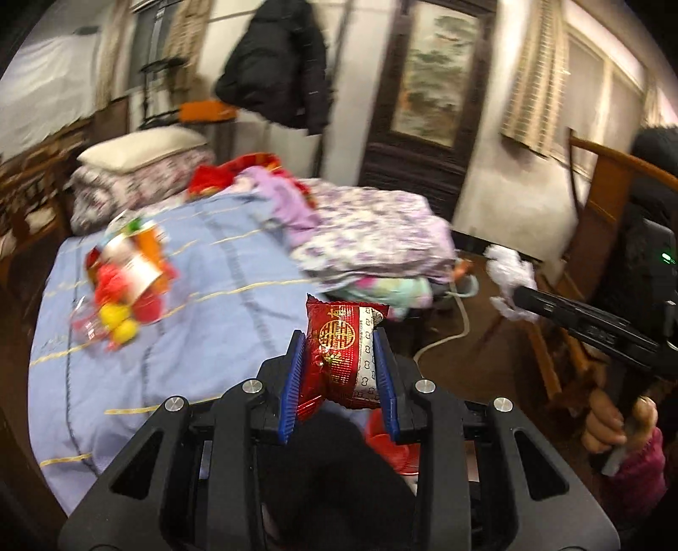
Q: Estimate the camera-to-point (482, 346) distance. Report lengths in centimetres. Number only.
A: 101.7
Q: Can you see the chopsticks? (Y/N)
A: N.
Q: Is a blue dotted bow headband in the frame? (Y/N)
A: N.
